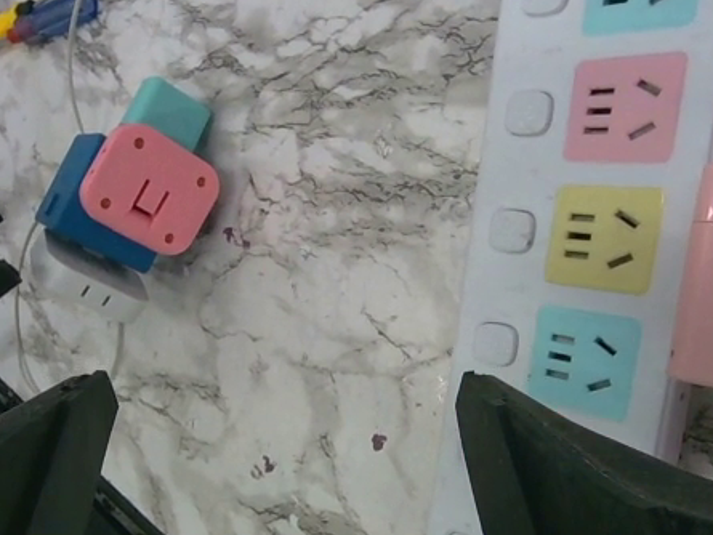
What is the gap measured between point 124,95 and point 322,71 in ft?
0.61

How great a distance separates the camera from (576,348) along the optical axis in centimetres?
21.9

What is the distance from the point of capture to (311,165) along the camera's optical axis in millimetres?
335

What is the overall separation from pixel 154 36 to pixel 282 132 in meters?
0.15

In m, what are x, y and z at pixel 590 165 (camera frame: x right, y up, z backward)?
(0.078, 0.034, -0.219)

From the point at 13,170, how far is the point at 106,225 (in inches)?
11.51

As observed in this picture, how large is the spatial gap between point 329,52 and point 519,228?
156 mm

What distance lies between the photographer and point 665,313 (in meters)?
0.20

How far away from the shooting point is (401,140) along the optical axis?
0.990 ft

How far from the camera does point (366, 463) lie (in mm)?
307

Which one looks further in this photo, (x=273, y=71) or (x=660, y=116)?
(x=273, y=71)

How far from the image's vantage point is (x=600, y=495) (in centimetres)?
7.7

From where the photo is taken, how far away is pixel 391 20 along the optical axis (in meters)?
0.31

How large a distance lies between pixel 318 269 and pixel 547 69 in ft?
0.49

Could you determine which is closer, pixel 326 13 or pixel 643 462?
pixel 643 462

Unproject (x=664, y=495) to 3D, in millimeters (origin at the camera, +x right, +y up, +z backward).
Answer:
(36, -27, -75)

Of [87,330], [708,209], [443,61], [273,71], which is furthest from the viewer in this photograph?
[87,330]

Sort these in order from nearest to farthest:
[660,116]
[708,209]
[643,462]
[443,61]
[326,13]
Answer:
[643,462]
[708,209]
[660,116]
[443,61]
[326,13]

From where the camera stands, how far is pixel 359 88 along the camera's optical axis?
317 mm

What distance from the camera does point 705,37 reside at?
0.20 metres

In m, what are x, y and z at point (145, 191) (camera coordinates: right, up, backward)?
(-0.113, 0.041, -0.331)

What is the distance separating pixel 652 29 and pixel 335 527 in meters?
0.26

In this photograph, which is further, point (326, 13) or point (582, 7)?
point (326, 13)
